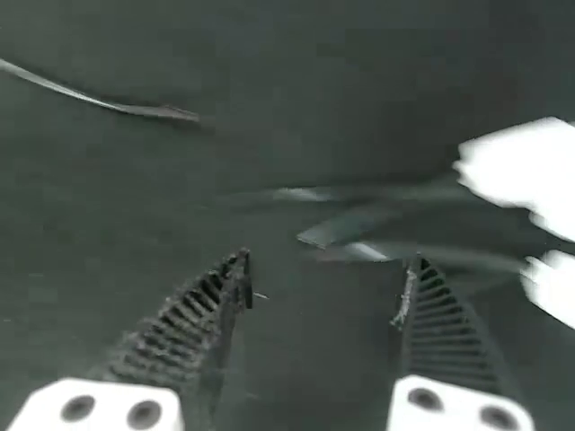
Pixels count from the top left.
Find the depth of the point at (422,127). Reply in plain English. Approximately 20.8 cm.
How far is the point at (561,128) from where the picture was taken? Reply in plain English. 20.9 cm.
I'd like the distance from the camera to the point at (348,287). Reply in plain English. About 21.8 cm.
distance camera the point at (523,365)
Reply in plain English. 22.4 cm.
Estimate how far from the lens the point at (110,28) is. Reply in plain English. Close to 20.1 cm.
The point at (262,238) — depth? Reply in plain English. The point at (262,238) sits about 21.5 cm away.
